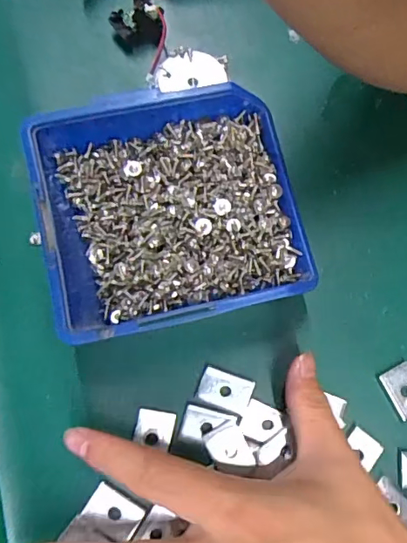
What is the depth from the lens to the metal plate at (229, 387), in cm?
26.7
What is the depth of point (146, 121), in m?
0.228
